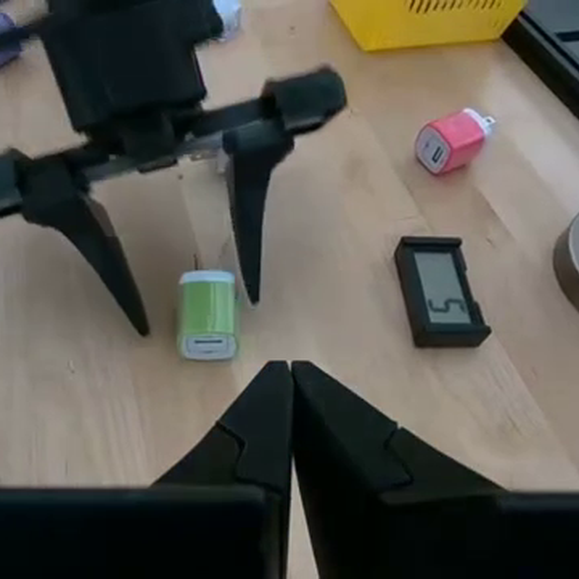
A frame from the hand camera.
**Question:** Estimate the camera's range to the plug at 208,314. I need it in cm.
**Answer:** Approximately 23.9 centimeters

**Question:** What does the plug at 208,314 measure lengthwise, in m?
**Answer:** Approximately 0.043 meters

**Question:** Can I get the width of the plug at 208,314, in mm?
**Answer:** Approximately 27 millimeters

